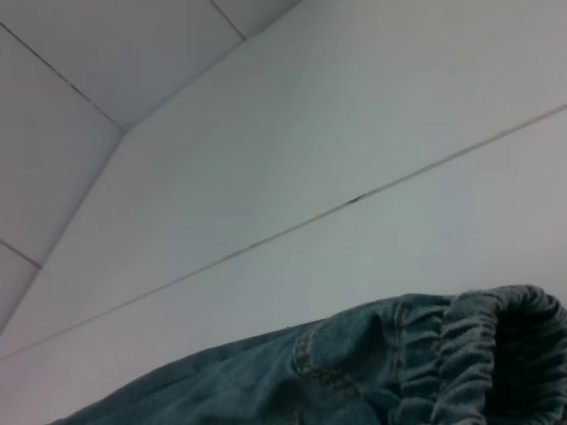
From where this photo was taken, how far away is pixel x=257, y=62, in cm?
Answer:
86.9 centimetres.
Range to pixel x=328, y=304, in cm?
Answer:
35.8 centimetres.
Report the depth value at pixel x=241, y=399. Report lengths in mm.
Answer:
313 millimetres.
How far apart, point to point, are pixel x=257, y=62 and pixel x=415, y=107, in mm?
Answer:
479 millimetres.
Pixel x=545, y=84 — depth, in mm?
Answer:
354 millimetres.
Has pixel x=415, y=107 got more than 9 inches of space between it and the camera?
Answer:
Yes.
